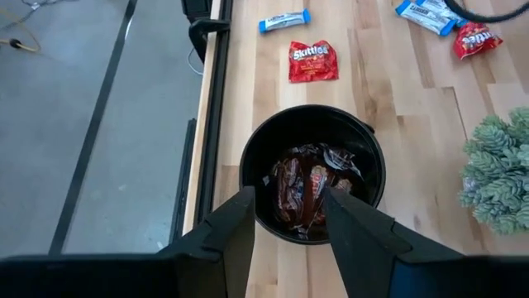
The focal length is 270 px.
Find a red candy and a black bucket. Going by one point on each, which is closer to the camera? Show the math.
Red candy: at (312, 59), depth ≈ 44.0 cm
Black bucket: at (311, 123), depth ≈ 31.8 cm
Depths: 31.8 < 44.0
Answer: black bucket
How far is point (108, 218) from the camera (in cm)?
132.5
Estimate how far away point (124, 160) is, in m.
1.44
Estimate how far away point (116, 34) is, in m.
1.81
